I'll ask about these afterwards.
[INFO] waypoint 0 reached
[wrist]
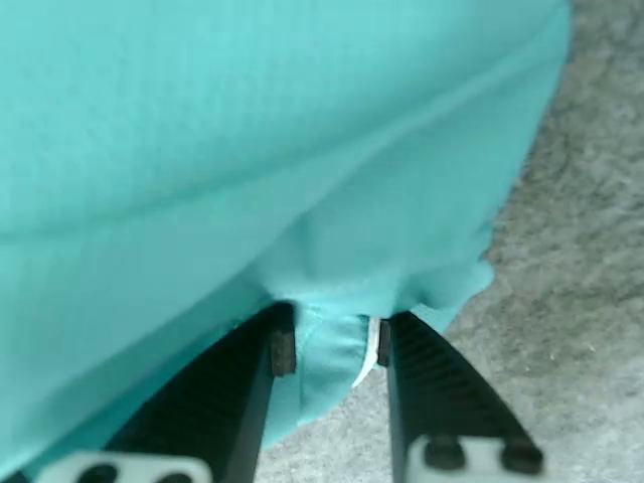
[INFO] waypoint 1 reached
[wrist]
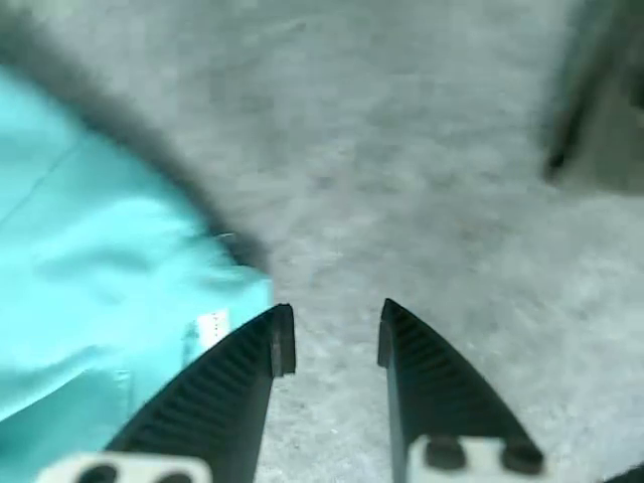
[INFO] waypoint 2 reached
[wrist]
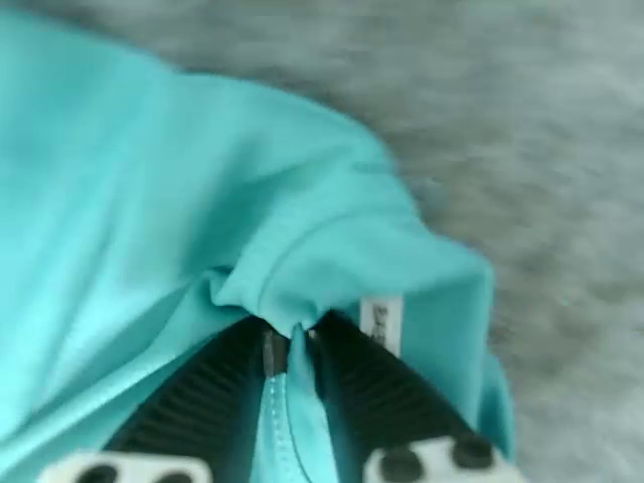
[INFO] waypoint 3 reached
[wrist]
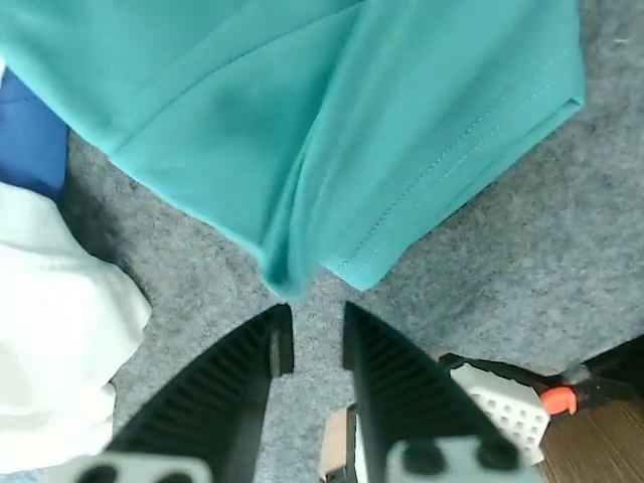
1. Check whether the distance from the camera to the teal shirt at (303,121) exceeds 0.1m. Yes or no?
yes
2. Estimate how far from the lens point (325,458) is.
Its depth is about 0.259m.
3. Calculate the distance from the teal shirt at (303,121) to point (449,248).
Somewhere around 0.083m.
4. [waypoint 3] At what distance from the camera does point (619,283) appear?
0.213m from the camera.
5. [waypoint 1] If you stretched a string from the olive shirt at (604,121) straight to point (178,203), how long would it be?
I'd say 0.139m.
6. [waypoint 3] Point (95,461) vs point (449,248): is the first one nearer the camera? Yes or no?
yes
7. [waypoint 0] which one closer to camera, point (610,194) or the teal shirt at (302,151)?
The nearer one is the teal shirt at (302,151).
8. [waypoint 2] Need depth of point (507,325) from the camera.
Roughly 0.123m from the viewpoint.
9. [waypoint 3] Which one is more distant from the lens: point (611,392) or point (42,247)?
I'd go with point (611,392).
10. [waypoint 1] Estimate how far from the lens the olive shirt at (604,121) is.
Somewhere near 0.149m.
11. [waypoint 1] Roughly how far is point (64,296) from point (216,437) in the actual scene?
~0.080m
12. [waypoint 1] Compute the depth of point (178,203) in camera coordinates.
It's roughly 0.138m from the lens.
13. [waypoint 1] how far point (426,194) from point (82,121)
0.112m
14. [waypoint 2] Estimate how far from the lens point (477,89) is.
Its depth is about 0.090m.
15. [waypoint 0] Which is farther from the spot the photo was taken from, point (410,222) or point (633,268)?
Point (633,268).
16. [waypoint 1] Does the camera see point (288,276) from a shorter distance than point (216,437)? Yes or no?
no
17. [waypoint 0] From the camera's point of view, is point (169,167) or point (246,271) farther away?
The more distant is point (246,271).
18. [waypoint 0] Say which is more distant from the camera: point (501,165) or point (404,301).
The farther one is point (404,301).
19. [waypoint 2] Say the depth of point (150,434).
Roughly 0.083m from the viewpoint.
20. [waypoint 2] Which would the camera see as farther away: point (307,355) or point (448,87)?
Point (307,355) is further away.
